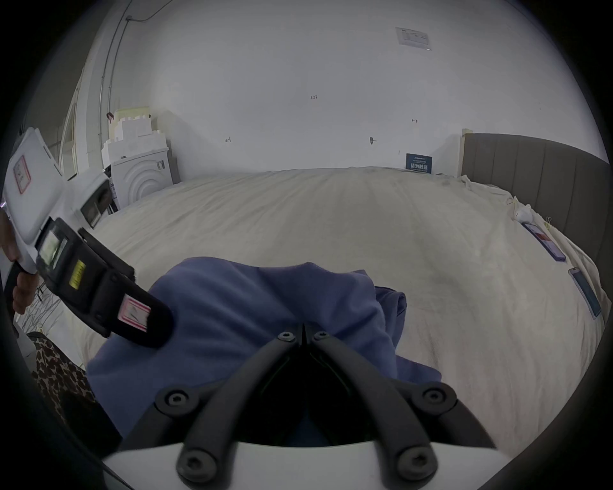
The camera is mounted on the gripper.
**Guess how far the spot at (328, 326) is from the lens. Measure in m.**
0.113 meters

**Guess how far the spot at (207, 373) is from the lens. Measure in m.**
0.093 meters

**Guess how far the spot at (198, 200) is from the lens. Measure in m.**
0.501 meters

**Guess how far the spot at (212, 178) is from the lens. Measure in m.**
1.030 meters

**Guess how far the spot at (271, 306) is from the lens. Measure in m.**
0.133 meters

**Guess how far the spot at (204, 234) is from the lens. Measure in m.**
0.291 meters

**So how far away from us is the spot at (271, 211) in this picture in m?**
0.355 meters

